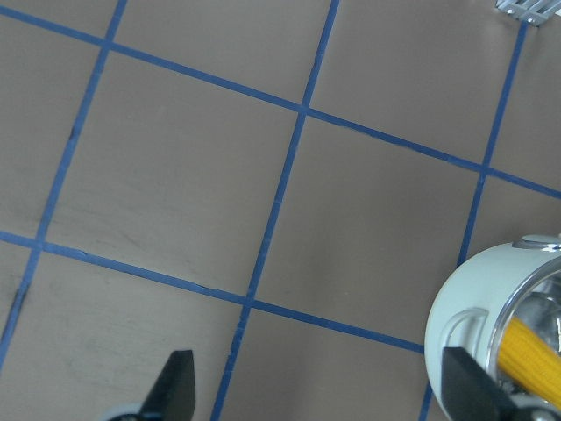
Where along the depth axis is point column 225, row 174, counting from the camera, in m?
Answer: roughly 0.475 m
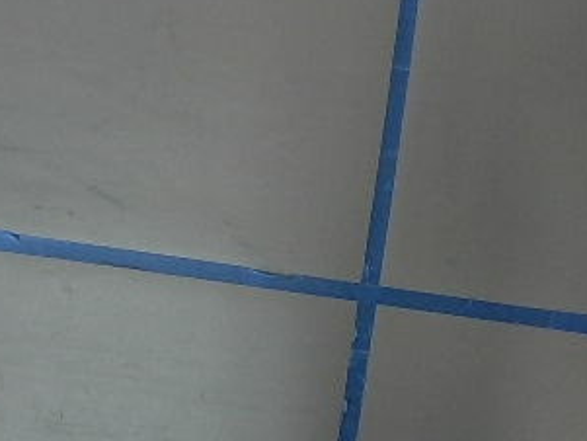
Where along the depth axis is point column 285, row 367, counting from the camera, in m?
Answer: roughly 0.486 m
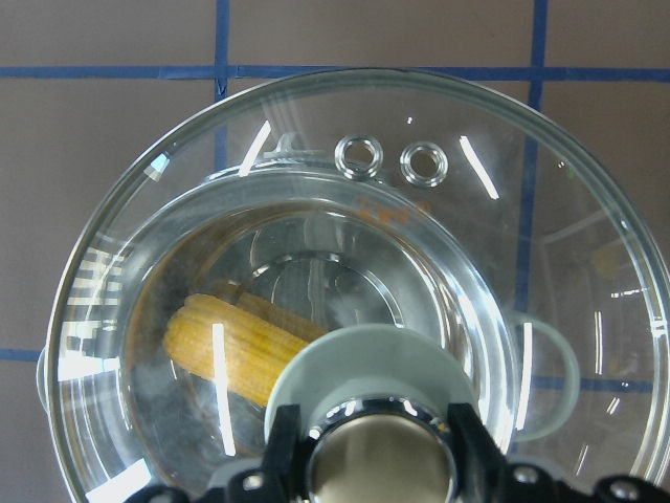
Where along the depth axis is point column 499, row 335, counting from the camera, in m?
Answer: roughly 0.252 m
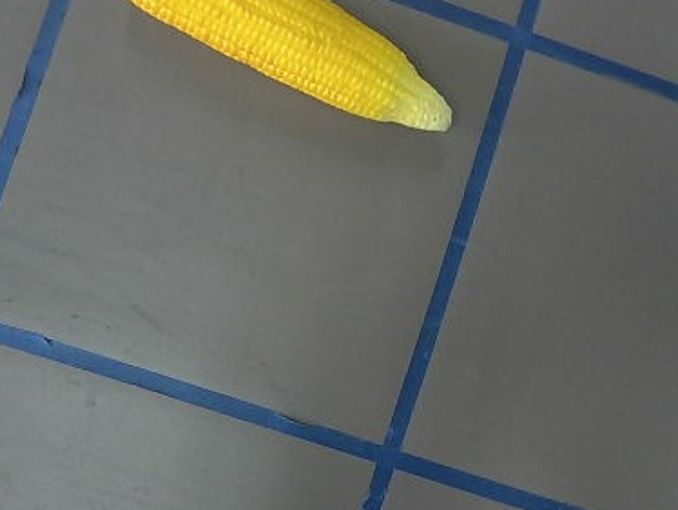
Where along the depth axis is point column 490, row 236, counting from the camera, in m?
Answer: roughly 0.458 m
